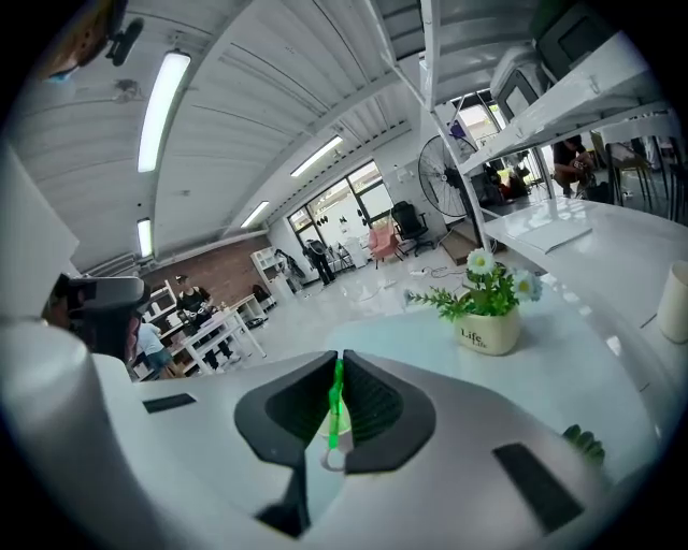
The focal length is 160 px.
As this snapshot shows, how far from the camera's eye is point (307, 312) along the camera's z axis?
9.888 feet

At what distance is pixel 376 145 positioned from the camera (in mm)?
3226

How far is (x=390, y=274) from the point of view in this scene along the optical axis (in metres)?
2.79

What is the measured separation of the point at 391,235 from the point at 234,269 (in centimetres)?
434.7

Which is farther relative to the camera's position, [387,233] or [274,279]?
[274,279]

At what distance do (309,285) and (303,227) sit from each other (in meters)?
1.72

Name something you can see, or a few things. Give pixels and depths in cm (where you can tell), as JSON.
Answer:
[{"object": "cream pot", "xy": [486, 326], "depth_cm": 19.9}, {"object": "thin green star stick", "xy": [334, 407]}]

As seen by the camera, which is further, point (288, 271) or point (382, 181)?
point (288, 271)

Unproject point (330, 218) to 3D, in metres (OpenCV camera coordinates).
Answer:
(-0.407, -1.473, 4.317)

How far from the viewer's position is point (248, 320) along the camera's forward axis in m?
3.92

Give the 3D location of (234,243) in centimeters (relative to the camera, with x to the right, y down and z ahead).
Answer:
(-338.0, -88.3, 437.1)

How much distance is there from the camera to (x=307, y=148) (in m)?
2.68

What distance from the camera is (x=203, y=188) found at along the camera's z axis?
206.3cm

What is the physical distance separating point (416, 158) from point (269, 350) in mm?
4684

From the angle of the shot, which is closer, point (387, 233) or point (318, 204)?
point (387, 233)

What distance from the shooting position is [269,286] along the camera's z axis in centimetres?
475.3

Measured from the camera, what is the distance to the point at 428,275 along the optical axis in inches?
81.44

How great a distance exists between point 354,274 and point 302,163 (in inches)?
103.28
